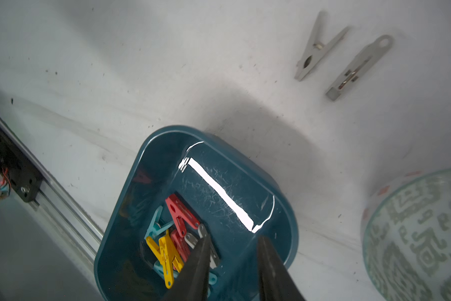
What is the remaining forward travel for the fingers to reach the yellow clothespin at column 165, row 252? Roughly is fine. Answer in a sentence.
The forward offset of the yellow clothespin at column 165, row 252 from the gripper's fingertips along the approach axis is 3 inches.
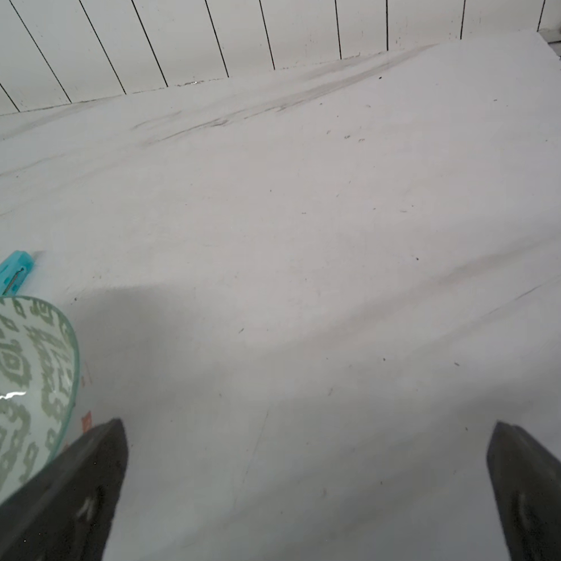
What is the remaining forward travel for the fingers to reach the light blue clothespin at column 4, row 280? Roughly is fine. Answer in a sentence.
The forward offset of the light blue clothespin at column 4, row 280 from the gripper's fingertips along the approach axis is 6 inches.
